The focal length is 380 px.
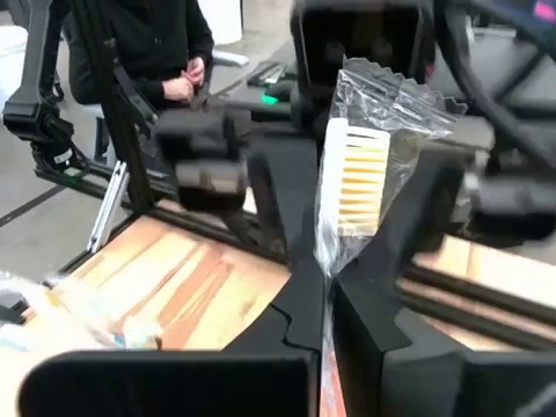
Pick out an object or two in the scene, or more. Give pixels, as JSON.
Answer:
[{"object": "plastic-wrapped yellow-bristled toothbrush", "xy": [353, 174]}]

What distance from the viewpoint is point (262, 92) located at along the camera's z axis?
959 millimetres

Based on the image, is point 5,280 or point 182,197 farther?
point 5,280

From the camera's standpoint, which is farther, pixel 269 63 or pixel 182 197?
pixel 269 63

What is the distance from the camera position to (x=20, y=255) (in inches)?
67.31

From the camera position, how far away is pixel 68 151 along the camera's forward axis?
29.90 inches

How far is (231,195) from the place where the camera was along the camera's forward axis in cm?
19.2

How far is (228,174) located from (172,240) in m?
0.482

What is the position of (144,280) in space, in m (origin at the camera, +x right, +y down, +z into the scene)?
(-0.198, 0.108, 0.562)

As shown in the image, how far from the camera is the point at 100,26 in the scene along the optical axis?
0.486m

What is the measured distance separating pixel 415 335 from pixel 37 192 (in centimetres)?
243.8

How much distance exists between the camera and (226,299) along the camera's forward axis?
53.3 cm

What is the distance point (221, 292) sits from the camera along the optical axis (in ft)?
1.787

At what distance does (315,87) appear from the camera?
0.152m

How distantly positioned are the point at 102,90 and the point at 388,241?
52.7cm

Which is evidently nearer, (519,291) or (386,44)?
(386,44)

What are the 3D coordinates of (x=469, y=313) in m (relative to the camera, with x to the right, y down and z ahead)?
(0.258, 0.141, 0.495)

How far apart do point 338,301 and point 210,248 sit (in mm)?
549
